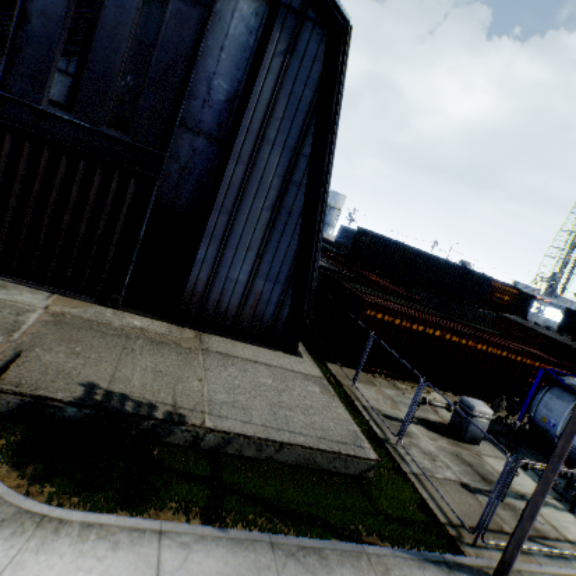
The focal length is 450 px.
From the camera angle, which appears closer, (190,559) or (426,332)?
(190,559)

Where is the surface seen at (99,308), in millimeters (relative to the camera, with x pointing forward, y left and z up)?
(14012, 5731, -630)

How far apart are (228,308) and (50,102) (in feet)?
72.1

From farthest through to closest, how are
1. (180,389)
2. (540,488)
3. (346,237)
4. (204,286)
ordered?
1. (346,237)
2. (204,286)
3. (180,389)
4. (540,488)

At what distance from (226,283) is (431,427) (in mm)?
8726

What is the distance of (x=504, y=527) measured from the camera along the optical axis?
10.7 metres

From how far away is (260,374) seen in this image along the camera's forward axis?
13375 mm

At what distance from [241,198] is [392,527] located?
10.3 meters

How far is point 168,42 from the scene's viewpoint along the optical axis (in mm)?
13009

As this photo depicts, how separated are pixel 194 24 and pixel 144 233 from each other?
636 cm

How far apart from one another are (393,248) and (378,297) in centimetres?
1434

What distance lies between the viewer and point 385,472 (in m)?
11.7

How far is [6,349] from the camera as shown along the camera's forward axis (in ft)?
32.9

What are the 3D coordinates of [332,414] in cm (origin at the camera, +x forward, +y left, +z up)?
(1236, -126, -350)

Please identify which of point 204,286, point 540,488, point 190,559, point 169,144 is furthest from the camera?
point 204,286

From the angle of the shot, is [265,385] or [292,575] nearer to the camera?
[292,575]

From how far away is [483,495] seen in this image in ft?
39.1

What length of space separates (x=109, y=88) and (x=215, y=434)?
33.1 ft

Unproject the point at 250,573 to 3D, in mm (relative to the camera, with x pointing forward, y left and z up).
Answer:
(6923, 557, -4354)

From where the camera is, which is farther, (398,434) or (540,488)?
(398,434)

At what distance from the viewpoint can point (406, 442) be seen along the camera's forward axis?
13520mm

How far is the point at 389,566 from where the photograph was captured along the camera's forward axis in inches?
318

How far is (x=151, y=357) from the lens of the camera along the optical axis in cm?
1190
